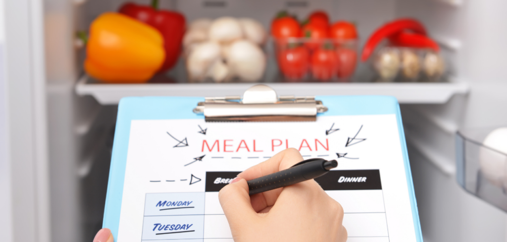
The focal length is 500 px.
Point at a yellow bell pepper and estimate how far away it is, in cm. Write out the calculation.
Location: (123, 49)
Opposite edges: (86, 44), (165, 56)
Apparent span = √((165 − 86)² + (56 − 44)²) = 80 px
Physical span ≈ 9.3 cm
Distance = focal length × physical span / apparent span = 500 × 9.3 / 80 = 58.1 cm
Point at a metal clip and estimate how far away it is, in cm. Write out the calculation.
Location: (260, 106)
Opposite edges: (193, 108), (326, 107)
Apparent span = √((326 − 193)² + (108 − 107)²) = 133 px
Physical span ≈ 11.8 cm
Distance = focal length × physical span / apparent span = 500 × 11.8 / 133 = 44.4 cm
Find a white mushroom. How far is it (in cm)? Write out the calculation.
Location: (246, 60)
Opposite edges: (234, 42), (258, 79)
Apparent span = √((258 − 234)² + (79 − 42)²) = 44 px
Physical span ≈ 5.4 cm
Distance = focal length × physical span / apparent span = 500 × 5.4 / 44 = 61.4 cm
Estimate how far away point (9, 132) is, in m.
0.459
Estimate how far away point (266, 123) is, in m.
0.440
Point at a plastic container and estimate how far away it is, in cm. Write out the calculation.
Location: (316, 59)
Opposite edges: (275, 57), (356, 61)
Apparent span = √((356 − 275)² + (61 − 57)²) = 81 px
Physical span ≈ 10.2 cm
Distance = focal length × physical span / apparent span = 500 × 10.2 / 81 = 63.0 cm
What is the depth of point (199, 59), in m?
0.599
